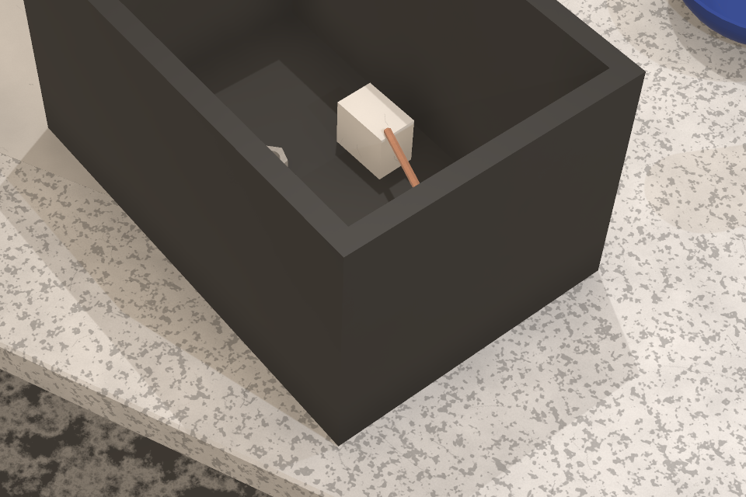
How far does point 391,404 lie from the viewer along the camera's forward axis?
87.2cm

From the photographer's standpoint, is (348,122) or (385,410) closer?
(385,410)

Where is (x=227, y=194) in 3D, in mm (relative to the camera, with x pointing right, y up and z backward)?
(-75, 28, -807)

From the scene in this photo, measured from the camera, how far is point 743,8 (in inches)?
42.72

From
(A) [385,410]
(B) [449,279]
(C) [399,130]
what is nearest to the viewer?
(B) [449,279]

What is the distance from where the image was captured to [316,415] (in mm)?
865

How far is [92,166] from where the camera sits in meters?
0.967

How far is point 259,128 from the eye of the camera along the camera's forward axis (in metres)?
1.002

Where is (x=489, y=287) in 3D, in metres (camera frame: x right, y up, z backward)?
(0.064, -0.022, -0.857)

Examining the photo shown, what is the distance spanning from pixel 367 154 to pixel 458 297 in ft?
0.549

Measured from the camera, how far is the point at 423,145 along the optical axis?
0.998 m

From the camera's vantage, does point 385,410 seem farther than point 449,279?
Yes

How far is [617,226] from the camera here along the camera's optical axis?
966 millimetres

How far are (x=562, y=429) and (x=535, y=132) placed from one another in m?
0.186

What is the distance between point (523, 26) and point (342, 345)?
209 mm

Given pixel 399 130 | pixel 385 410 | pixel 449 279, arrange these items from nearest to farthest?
pixel 449 279, pixel 385 410, pixel 399 130

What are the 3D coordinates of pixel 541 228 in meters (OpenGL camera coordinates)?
(0.092, 0.011, -0.851)

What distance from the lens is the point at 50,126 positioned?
99.6 centimetres

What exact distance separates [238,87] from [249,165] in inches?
10.62

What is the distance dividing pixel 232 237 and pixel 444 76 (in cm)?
19.3

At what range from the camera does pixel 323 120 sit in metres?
1.008

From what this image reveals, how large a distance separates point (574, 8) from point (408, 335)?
0.356 meters
